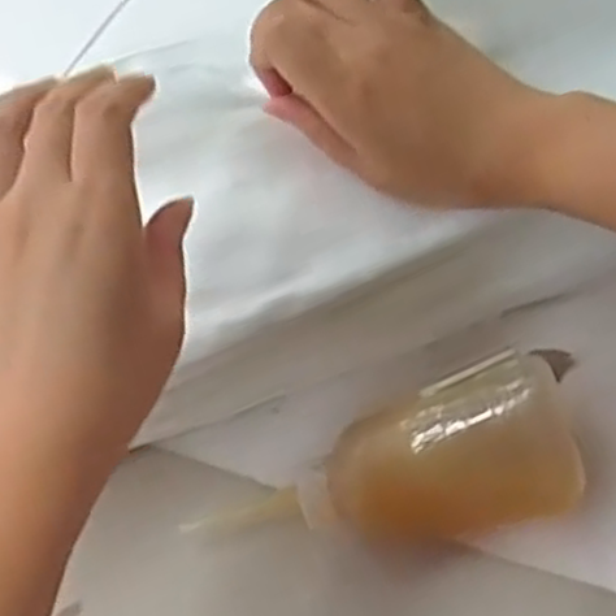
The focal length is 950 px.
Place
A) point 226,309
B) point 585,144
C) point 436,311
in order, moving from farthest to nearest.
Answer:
point 436,311
point 226,309
point 585,144

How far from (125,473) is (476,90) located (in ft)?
0.790

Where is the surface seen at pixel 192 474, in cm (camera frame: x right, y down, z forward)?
(-5.3, 7.8, 46.3)

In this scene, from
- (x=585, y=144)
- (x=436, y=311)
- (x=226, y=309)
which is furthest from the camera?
(x=436, y=311)

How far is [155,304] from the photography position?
0.322 m

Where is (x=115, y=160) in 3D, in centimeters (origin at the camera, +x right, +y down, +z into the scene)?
(-6.5, -5.0, 32.4)

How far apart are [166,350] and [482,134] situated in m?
0.158

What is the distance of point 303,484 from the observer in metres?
0.415

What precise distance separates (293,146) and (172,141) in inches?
2.24

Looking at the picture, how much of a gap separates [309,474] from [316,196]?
0.123 metres

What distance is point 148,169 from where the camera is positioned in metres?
0.444

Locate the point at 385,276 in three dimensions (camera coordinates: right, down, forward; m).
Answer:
(0.034, -0.014, 0.414)

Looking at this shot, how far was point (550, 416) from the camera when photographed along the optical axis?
0.386 m

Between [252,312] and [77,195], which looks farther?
[252,312]

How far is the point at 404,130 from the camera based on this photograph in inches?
15.21

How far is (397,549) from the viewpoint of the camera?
1.379 ft

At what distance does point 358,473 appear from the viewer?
0.404 metres

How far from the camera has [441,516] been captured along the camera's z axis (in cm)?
41.0

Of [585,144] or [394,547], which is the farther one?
[394,547]

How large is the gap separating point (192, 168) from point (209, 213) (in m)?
0.025

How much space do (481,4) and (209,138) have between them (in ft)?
0.556

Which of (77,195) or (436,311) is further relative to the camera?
(436,311)

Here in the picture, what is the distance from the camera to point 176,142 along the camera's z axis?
450 millimetres
